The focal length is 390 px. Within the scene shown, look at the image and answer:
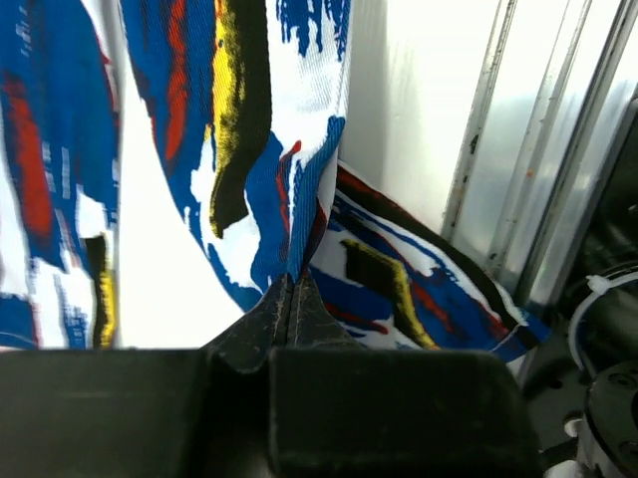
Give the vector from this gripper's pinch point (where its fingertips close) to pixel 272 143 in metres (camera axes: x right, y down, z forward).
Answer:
(-0.013, -0.064, 0.039)

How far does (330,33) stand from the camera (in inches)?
6.42

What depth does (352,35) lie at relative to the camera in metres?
0.179

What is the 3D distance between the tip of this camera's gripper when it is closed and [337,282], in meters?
0.062

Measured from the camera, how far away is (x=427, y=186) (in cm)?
19.4

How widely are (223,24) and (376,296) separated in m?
0.152

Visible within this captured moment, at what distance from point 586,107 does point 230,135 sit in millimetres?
160

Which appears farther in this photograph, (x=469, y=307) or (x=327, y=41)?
(x=469, y=307)

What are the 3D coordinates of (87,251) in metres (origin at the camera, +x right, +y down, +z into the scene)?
(-0.164, 0.006, 0.285)

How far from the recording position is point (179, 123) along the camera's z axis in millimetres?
211

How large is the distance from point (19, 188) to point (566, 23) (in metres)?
0.342

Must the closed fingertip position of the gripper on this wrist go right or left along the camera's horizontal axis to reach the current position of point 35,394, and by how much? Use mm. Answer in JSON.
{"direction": "left", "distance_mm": 18}

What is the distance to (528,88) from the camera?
0.166 metres

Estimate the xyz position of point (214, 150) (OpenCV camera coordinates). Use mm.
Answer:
(-51, -49, 207)

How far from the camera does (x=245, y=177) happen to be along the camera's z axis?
7.96 inches

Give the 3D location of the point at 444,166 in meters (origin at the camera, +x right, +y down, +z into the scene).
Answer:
(0.064, -0.037, 0.189)

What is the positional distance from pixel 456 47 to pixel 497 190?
0.068m

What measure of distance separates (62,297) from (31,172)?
0.102 m

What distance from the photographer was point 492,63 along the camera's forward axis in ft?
0.545

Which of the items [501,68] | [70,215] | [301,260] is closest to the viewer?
[301,260]

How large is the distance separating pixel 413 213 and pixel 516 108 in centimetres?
6.6

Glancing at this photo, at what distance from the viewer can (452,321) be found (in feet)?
0.640

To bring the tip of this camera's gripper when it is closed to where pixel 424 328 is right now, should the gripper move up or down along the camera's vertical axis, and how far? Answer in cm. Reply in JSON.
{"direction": "down", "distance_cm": 2.7}

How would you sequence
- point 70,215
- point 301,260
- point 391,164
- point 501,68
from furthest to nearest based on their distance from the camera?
1. point 70,215
2. point 391,164
3. point 501,68
4. point 301,260

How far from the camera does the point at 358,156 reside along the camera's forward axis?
0.654 feet

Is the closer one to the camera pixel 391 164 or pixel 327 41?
pixel 327 41

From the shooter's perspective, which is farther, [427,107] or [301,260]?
[427,107]
